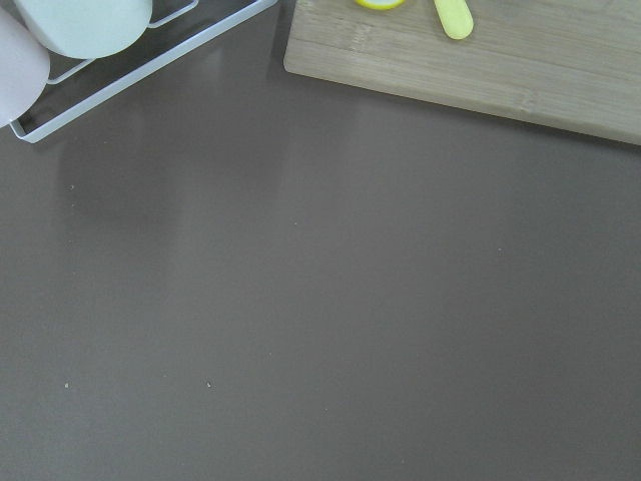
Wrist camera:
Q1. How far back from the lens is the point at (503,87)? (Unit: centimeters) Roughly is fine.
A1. 35

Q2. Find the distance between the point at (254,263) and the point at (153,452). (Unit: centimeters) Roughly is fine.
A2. 16

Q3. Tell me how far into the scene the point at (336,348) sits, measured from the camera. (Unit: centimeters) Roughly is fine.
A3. 36

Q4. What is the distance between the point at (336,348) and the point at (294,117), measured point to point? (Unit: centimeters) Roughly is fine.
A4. 18

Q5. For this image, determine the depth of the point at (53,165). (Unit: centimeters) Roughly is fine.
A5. 36

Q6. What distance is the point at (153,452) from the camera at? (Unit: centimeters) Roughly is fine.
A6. 36

